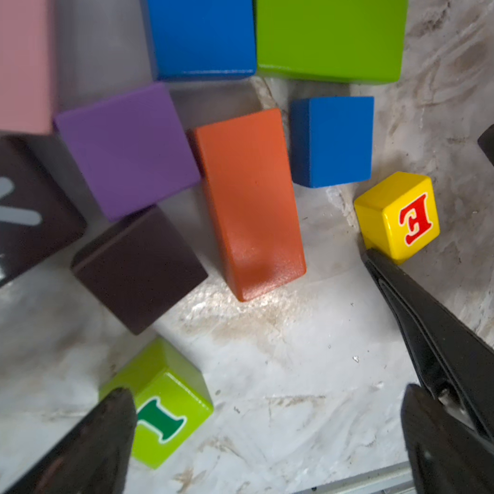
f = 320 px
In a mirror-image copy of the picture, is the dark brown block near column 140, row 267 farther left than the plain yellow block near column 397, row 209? no
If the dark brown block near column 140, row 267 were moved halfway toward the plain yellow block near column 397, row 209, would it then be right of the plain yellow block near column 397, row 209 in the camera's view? no
